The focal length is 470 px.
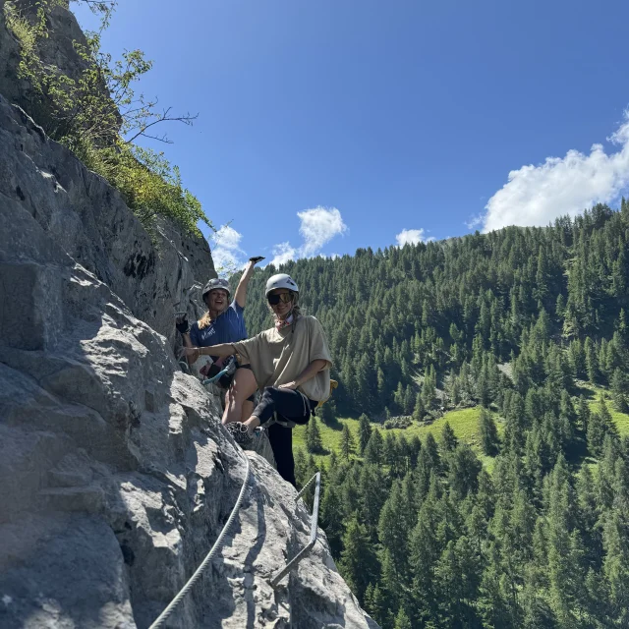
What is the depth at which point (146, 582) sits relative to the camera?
3.06 m

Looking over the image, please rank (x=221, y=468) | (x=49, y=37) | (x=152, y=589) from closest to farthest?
(x=152, y=589)
(x=221, y=468)
(x=49, y=37)

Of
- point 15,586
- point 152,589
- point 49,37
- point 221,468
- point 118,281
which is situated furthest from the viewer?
point 49,37

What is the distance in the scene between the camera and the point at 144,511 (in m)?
3.37

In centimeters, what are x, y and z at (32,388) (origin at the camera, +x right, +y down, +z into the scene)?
(-200, 53, 334)

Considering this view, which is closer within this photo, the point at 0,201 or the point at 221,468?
the point at 0,201

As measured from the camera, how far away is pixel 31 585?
2.43 meters

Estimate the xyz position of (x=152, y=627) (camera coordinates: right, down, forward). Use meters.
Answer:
(-0.84, 1.62, 2.43)

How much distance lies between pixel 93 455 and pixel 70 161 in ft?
16.2

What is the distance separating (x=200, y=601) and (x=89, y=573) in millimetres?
991

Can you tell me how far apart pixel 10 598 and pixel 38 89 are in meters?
8.47

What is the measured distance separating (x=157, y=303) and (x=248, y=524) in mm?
6701

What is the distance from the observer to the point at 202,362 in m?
12.7

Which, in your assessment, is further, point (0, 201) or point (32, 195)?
point (32, 195)

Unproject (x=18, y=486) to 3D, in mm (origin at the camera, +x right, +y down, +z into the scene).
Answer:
(-1792, 1043, 2846)

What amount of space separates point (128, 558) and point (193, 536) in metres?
0.80

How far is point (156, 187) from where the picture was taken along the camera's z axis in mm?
10961

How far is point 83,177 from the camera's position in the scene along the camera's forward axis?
709 centimetres

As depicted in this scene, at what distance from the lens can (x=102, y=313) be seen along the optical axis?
4785mm

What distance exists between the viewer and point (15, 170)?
4.65 meters

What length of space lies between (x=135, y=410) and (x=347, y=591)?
312 centimetres

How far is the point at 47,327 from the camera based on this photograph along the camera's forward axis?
380cm
